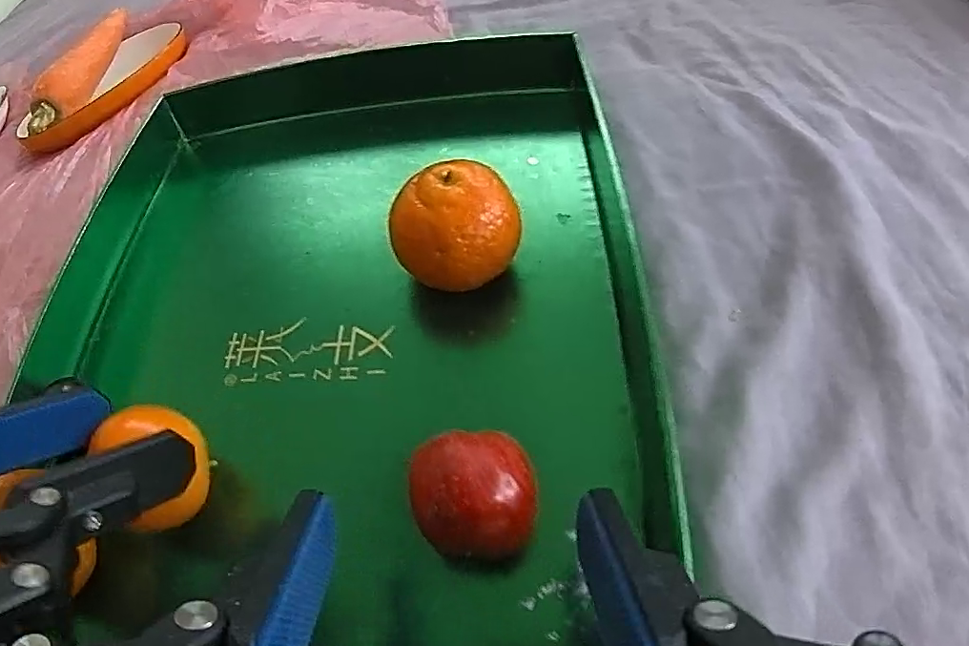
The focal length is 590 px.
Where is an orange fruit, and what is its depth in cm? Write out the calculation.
Location: (453, 224)
Endpoints: (398, 260), (510, 192)
Apparent size = √((510 - 398)² + (260 - 192)²) = 131 px
Physical size ≈ 4.1 cm
Distance from the camera = focal length · physical size / apparent size = 590 · 4.1 / 131 = 18.5 cm
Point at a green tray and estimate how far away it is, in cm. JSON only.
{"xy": [231, 284], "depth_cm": 21.9}
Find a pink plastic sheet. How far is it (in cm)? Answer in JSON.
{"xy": [8, 224], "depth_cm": 28.9}
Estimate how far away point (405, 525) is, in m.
0.157
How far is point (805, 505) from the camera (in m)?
0.136
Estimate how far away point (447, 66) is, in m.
0.255
